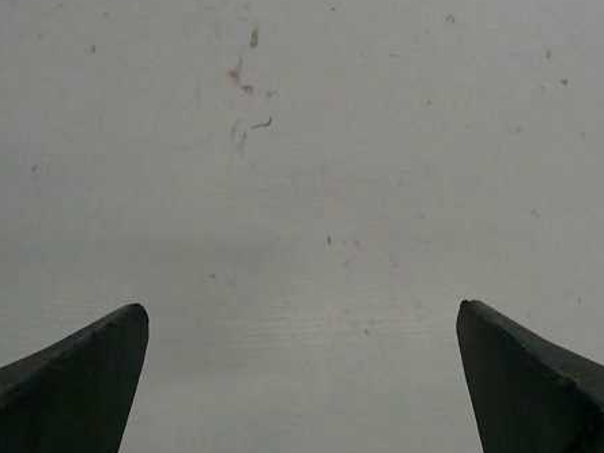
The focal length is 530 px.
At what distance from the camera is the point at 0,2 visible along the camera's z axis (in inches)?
13.76

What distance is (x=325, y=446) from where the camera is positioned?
0.308 metres

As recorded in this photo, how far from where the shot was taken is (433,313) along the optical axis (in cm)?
34.3

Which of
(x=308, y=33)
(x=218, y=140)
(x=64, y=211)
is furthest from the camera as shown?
(x=308, y=33)

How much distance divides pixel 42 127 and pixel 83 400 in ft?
0.871

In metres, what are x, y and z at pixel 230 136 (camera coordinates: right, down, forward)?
(-0.047, -0.059, 0.353)

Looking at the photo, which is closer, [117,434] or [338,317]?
[117,434]

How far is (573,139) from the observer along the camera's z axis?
1.334 ft

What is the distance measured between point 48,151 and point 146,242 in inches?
3.22

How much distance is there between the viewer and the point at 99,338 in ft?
0.394

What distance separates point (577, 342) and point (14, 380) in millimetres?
361

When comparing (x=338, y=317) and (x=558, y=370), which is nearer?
(x=558, y=370)

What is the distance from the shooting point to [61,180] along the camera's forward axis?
324 mm

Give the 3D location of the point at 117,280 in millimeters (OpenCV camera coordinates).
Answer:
(-107, 32, 314)

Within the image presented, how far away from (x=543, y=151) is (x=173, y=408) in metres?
0.318

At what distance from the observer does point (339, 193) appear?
1.166 ft

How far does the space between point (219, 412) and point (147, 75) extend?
0.218 meters

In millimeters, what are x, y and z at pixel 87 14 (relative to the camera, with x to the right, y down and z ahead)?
(-142, -141, 358)

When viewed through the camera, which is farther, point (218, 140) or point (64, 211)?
point (218, 140)

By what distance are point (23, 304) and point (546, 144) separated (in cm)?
37.3

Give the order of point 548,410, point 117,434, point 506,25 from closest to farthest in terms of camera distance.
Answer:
point 548,410 < point 117,434 < point 506,25

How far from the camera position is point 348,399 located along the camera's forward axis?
31.8 cm

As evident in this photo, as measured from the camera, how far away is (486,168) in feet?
1.257
